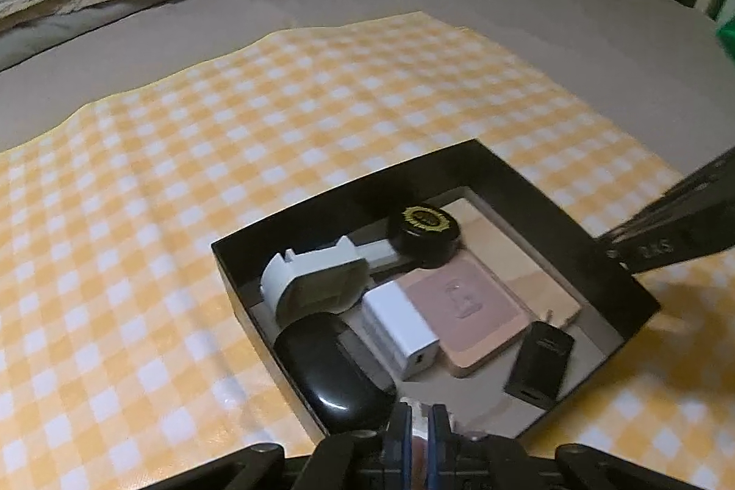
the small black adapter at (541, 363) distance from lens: 26 centimeters.
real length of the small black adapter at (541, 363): 5 centimeters.
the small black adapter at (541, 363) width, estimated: 3 centimeters.
